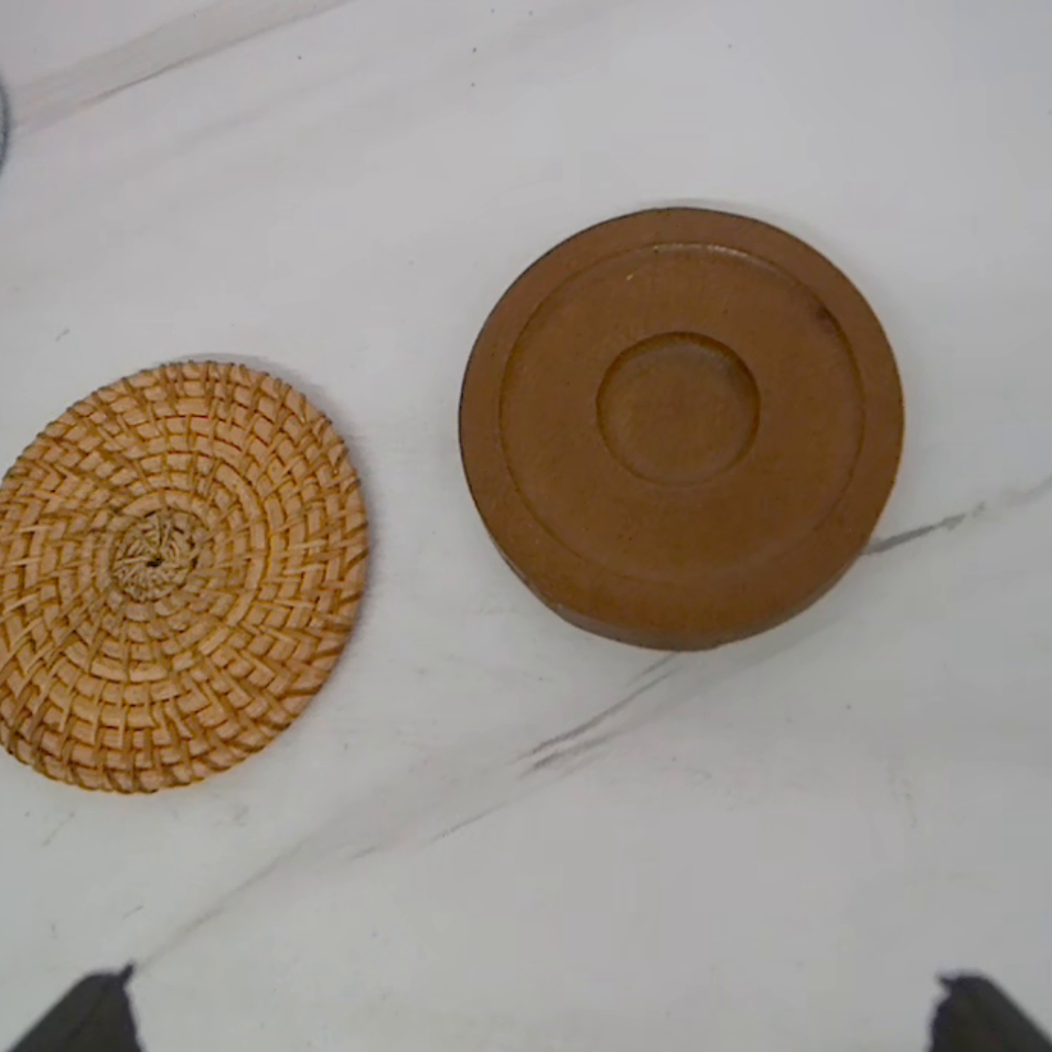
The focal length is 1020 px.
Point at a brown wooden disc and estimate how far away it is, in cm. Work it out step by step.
Position in the image: (679, 385)
Opposite edges: (524, 582), (836, 270)
Span in pixels = √((836 - 524)² + (582 - 270)²) = 441 px
True span ≈ 10.9 cm
Depth = focal length × true span / span in pixels = 1020 × 10.9 / 441 = 25.2 cm
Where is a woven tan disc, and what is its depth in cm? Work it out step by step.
Position in the image: (172, 544)
Opposite edges: (149, 789), (182, 362)
Span in pixels = √((182 - 149)² + (789 - 362)²) = 428 px
True span ≈ 10.7 cm
Depth = focal length × true span / span in pixels = 1020 × 10.7 / 428 = 25.5 cm
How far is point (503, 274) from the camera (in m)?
0.289
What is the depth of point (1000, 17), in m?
0.300
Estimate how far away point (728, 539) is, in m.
0.242
